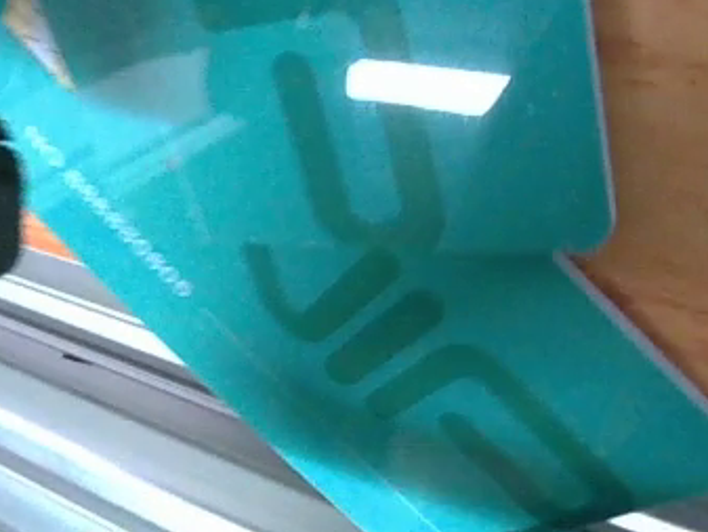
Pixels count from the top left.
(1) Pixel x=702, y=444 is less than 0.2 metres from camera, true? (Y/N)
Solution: Y
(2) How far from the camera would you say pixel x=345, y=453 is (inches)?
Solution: About 3.9 inches from the camera.
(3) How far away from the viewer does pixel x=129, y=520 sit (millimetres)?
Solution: Maybe 139 millimetres.
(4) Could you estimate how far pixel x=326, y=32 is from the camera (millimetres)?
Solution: Estimated at 68 millimetres.
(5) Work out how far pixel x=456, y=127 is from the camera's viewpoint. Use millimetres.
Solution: Roughly 67 millimetres.
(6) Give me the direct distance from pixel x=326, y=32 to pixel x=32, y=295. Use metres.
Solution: They're about 0.100 metres apart.
